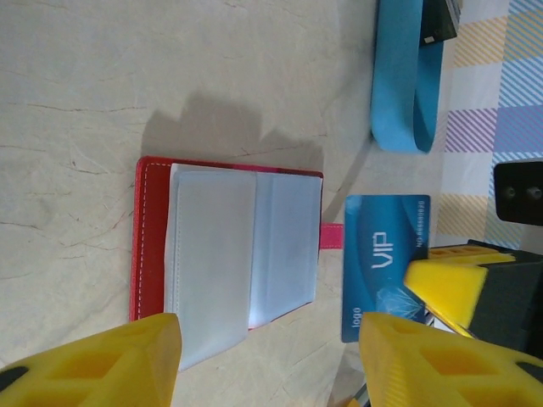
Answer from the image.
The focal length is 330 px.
depth at the spot at (259, 116) = 204 millimeters
the spot at (27, 362) / the spot at (259, 116) distance = 168 millimeters
direct distance the blue oval tray at (399, 94)–the spot at (478, 181) = 493 millimeters
the blue oval tray at (399, 94)/the spot at (478, 181) closer to camera = the blue oval tray at (399, 94)
d(the spot at (153, 178), the spot at (116, 359)) = 86 millimeters
less depth (the spot at (409, 158) vs the spot at (128, 38)) = the spot at (128, 38)
